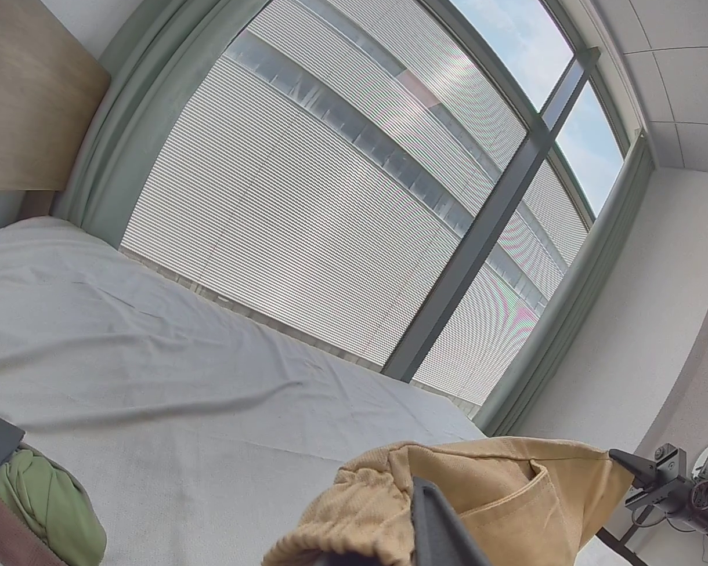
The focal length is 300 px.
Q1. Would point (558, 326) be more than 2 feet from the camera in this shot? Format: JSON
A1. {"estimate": true}

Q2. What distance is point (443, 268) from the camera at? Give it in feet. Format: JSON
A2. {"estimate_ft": 5.1}

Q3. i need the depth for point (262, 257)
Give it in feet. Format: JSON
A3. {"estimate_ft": 4.0}

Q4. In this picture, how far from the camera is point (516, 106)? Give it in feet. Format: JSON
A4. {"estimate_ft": 4.7}

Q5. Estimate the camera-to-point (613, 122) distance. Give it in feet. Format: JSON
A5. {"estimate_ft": 5.7}

